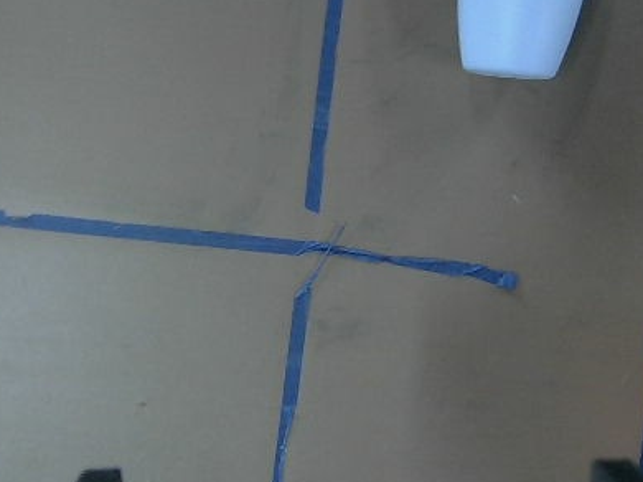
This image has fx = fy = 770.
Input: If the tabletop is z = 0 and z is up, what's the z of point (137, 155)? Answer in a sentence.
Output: It's 0.0 centimeters up.
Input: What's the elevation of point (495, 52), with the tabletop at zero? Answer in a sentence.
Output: Its height is 5.3 centimeters.
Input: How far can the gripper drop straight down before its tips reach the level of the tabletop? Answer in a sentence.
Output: I'd estimate 33.1 centimeters.
